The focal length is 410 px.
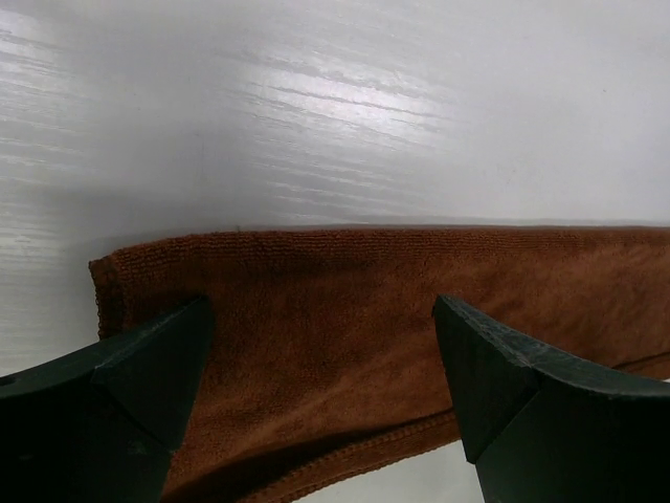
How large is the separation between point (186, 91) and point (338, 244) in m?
0.074

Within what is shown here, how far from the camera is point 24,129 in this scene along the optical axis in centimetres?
11.0

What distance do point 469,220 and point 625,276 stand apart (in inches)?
5.58

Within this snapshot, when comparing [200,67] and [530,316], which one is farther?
[530,316]

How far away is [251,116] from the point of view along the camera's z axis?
0.133 meters

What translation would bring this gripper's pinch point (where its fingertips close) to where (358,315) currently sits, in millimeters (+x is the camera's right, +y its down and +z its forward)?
(15, 9, 26)

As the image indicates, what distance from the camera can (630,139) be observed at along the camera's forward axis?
21.5cm

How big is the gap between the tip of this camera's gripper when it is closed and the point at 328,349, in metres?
0.034

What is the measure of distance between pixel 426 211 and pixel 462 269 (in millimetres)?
36

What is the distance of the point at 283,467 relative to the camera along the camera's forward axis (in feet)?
0.631

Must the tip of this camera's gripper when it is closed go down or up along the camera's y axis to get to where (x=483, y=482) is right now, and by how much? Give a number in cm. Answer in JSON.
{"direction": "down", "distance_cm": 4.2}

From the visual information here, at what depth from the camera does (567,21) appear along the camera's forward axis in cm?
16.9

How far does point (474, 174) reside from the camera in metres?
0.180

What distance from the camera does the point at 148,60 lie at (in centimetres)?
11.5

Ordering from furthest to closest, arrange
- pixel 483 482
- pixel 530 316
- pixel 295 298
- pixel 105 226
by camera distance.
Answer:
pixel 530 316, pixel 295 298, pixel 105 226, pixel 483 482

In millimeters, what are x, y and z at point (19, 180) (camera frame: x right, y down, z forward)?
(-89, -21, 114)

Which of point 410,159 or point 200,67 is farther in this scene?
point 410,159

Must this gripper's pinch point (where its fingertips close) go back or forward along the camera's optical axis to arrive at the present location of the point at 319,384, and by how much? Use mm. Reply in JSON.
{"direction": "forward", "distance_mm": 28}

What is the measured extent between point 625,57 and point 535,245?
3.78 inches

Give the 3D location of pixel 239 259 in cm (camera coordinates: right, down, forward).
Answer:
(-3.4, 0.1, 14.2)

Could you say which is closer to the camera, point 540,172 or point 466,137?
point 466,137

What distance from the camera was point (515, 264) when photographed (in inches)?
8.13

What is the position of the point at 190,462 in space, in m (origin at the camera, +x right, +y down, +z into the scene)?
(-0.061, 0.084, 0.166)

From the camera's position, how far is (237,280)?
0.475ft

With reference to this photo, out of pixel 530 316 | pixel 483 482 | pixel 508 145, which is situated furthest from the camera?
pixel 530 316

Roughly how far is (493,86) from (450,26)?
0.105 feet

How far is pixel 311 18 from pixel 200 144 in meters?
0.053
